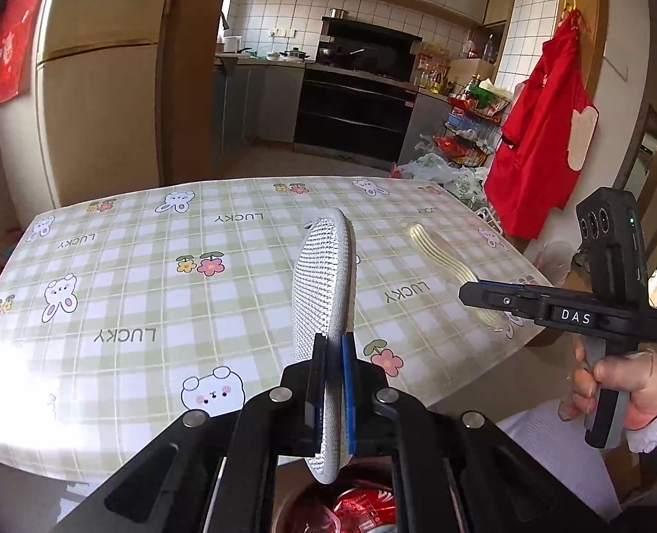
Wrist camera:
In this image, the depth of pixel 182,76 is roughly 75.2 cm.
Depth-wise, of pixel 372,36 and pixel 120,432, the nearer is pixel 120,432.
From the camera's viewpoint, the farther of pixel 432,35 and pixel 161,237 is pixel 432,35.
